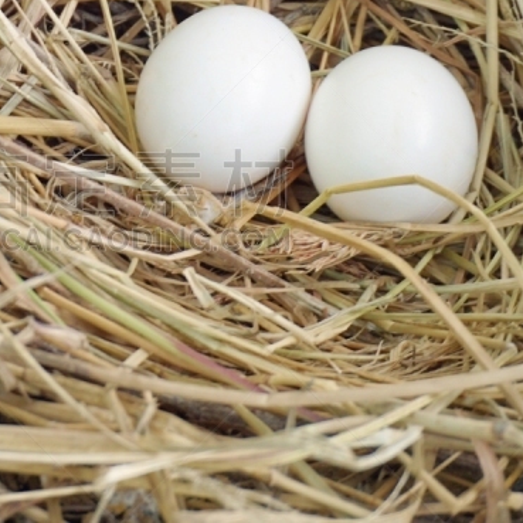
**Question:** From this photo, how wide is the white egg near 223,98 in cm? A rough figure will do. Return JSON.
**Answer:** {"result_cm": 4}

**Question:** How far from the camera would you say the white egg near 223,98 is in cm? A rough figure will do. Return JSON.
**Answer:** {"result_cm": 34}

